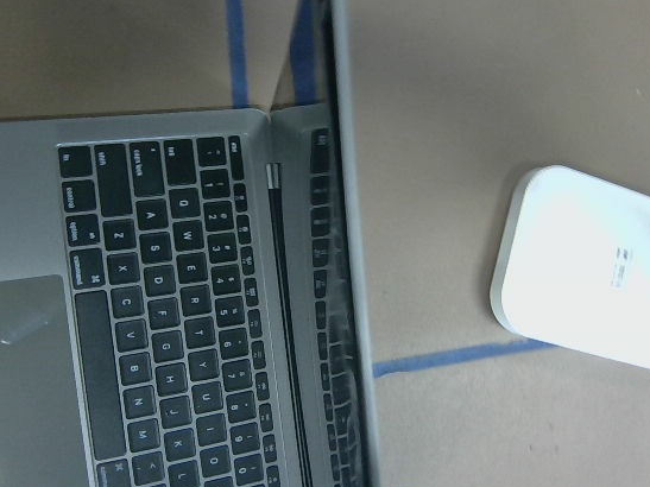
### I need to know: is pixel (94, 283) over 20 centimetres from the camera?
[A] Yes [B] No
A

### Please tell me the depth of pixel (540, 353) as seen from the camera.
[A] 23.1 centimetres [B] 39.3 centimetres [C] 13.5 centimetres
B

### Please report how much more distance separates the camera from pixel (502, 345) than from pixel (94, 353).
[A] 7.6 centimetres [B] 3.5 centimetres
A

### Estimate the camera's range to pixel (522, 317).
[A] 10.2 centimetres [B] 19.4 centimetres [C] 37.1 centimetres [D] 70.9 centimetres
C

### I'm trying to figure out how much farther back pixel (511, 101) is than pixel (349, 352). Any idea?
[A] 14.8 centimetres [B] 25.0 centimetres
B

